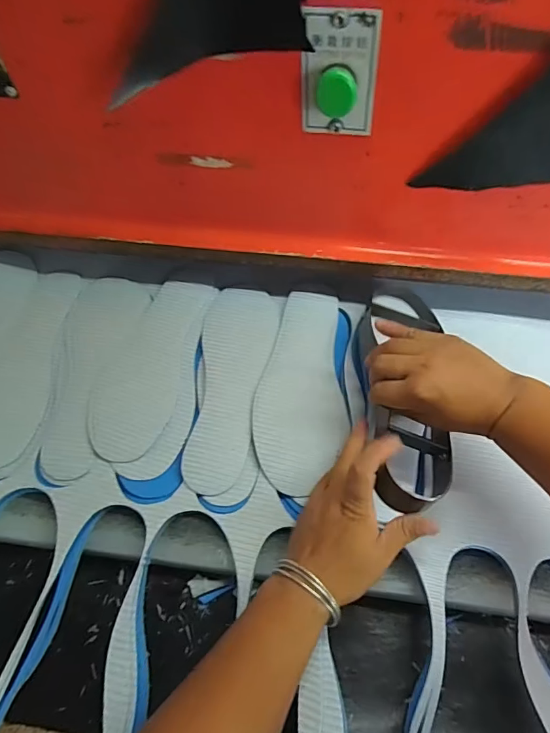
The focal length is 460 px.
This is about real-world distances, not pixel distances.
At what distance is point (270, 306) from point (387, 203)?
177mm

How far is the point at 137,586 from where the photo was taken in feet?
1.309

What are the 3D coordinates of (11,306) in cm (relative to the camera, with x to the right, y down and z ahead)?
(-30.5, -6.8, 55.6)

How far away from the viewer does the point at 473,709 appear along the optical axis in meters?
0.359

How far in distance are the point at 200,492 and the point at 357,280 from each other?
291 mm

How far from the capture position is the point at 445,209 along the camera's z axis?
0.458m

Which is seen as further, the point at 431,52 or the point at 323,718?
the point at 431,52

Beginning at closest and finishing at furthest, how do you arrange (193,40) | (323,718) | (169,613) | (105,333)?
(323,718), (193,40), (169,613), (105,333)

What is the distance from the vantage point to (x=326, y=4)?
0.345 metres

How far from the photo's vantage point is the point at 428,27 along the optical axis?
1.132 feet

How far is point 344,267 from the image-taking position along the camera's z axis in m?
0.519

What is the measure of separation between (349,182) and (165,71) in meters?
0.183

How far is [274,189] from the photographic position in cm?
47.2

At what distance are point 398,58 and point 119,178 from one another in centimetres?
30.0

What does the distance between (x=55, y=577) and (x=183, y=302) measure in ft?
1.064

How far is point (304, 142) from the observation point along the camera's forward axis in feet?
1.414

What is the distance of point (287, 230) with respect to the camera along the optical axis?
0.501 metres

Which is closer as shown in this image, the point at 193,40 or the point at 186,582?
the point at 193,40

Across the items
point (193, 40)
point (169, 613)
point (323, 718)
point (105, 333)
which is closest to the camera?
point (323, 718)

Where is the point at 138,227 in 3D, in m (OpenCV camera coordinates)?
(-0.153, -0.157, 0.541)

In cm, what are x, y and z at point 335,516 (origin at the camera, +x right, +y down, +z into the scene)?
(4.9, 12.0, 35.6)

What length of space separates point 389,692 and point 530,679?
0.122m
